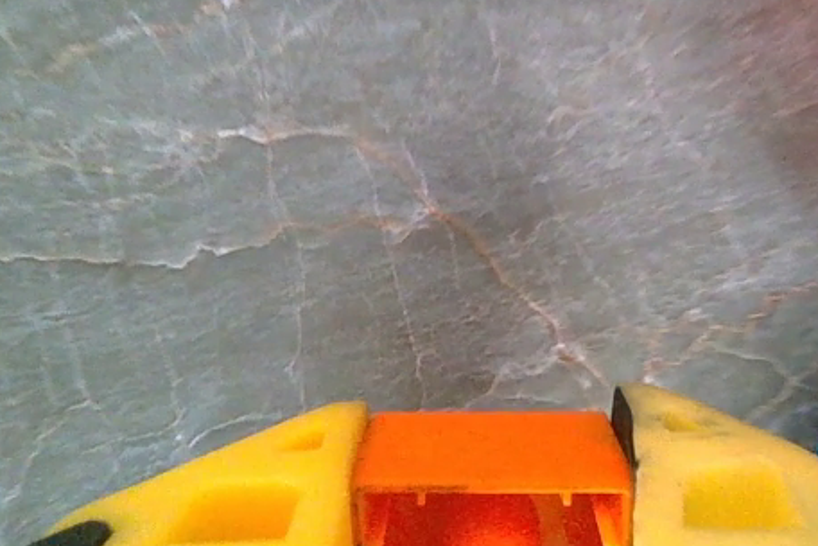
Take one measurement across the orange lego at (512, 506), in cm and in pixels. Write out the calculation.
True size ≈ 2.6 cm
Endpoints: (354, 506), (630, 506)
Size in pixels = 630 - 354 = 276 px
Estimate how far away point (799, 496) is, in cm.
6.4
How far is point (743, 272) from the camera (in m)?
0.134
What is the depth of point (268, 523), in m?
0.068
